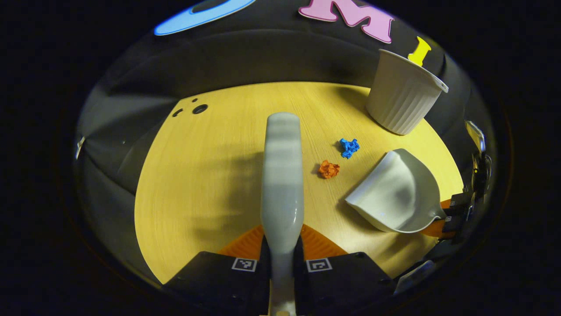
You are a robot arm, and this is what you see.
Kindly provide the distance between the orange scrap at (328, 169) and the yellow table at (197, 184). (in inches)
8.7 in
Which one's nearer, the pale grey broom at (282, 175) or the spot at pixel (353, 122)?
the pale grey broom at (282, 175)
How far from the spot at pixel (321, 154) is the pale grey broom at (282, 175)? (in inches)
6.3 in
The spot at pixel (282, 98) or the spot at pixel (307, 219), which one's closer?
the spot at pixel (307, 219)
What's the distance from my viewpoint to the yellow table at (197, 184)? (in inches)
7.9 in
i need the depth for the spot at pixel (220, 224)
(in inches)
6.8 in
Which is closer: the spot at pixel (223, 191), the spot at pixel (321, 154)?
the spot at pixel (223, 191)
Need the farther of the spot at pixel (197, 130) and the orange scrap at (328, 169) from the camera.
the spot at pixel (197, 130)
